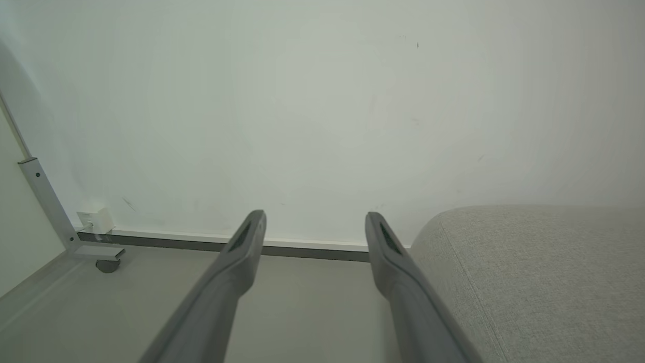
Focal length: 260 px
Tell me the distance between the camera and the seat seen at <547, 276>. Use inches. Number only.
10.4
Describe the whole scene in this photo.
Two grey gripper fingers reach in from the bottom of the view towards a plain, lightly marked white wall with a dark strip along its base. A rounded piece covered in light grey fabric fills the lower right. On the left, a white panel with a metal frame stands on a dark caster above a smooth grey floor.
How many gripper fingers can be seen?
Two gripper fingers can be seen.
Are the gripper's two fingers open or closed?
Open
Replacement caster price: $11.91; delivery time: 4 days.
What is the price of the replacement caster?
The replacement caster costs $11.91.
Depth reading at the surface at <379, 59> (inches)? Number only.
22.1
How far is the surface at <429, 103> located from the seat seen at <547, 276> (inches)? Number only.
16.5
